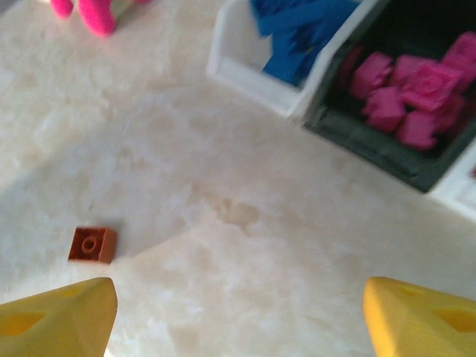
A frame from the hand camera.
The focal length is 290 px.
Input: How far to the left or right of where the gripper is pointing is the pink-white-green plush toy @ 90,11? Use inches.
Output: Around 7.5 in left.
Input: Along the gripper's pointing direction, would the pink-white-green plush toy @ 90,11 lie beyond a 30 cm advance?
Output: yes
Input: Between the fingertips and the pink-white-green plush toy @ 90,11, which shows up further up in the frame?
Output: In the frame, the pink-white-green plush toy @ 90,11 appears further up.
